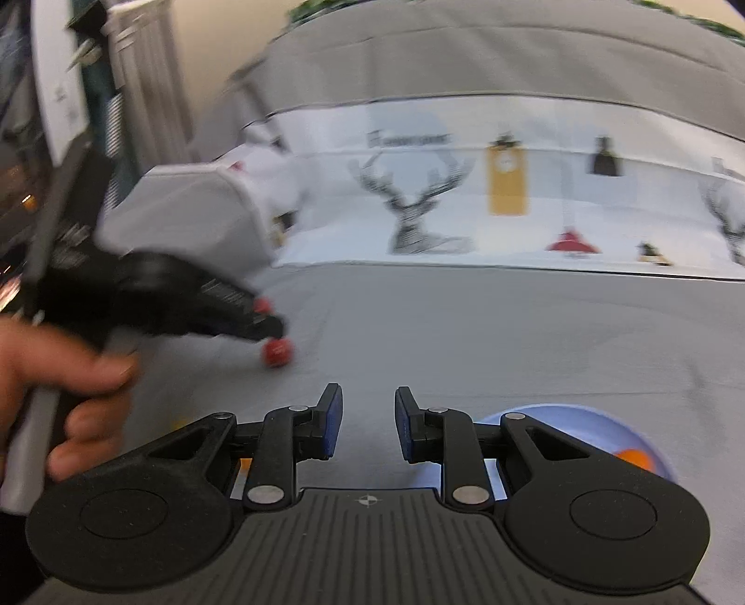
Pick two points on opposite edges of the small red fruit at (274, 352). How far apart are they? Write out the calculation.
True span: about 3.2 cm
Edges: (262, 353), (293, 351)
Span in pixels = sqrt((293 - 262)^2 + (353 - 351)^2) = 31 px
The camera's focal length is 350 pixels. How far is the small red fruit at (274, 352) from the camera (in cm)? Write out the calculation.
Depth = focal length * true span / span in pixels = 350 * 3.2 / 31 = 36.1 cm
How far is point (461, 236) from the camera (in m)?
0.51
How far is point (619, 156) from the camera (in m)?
0.40
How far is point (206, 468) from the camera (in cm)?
6.3
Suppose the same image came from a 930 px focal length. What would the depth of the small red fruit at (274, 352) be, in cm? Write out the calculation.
Depth = focal length * true span / span in pixels = 930 * 3.2 / 31 = 96.0 cm
